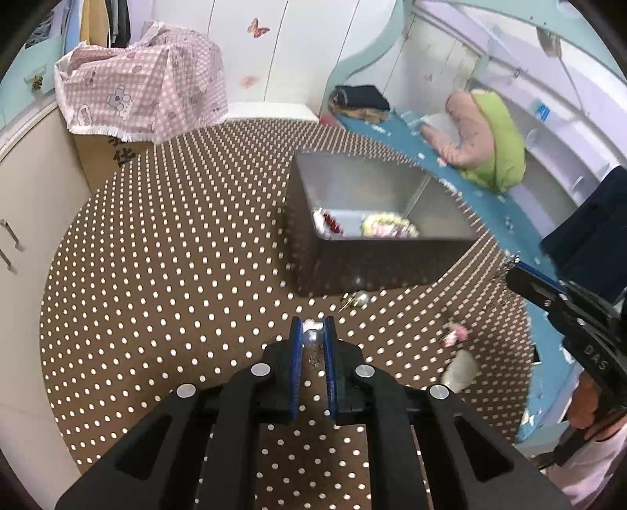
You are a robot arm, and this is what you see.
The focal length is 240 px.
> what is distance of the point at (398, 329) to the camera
17.9 centimeters.
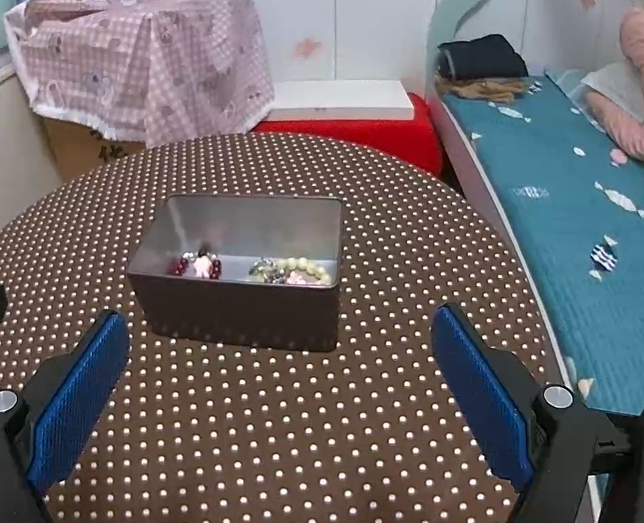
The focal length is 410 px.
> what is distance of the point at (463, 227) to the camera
39.3 centimeters.
